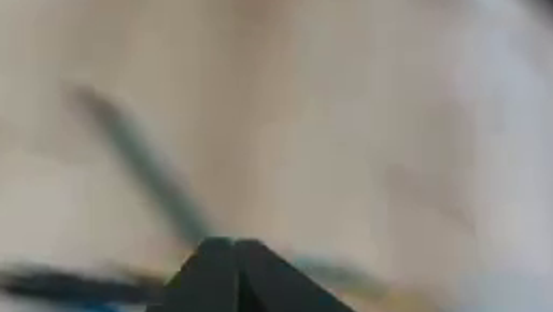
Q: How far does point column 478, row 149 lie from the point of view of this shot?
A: 47.6 centimetres
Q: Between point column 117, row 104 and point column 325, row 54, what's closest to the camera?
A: point column 117, row 104
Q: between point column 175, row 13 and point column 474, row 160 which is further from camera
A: point column 474, row 160
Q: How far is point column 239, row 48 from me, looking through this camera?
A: 33.9 centimetres
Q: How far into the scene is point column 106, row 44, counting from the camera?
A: 27.9 centimetres
